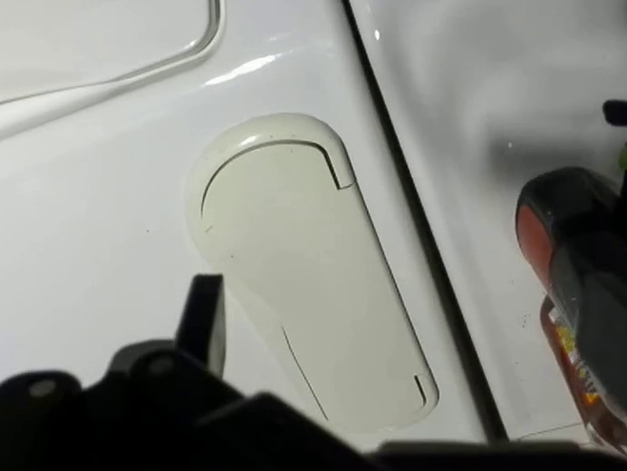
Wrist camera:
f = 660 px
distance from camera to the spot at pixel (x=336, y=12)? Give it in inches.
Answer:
~17.0 in
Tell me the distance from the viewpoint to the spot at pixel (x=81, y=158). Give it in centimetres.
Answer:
~48.6 cm
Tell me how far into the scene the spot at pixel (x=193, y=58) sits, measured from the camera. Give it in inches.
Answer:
~17.6 in
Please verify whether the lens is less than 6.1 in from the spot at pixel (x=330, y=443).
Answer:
yes
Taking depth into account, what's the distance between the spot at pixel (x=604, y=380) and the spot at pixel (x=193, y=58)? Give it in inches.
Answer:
~14.2 in
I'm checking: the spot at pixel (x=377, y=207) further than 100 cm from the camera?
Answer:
no
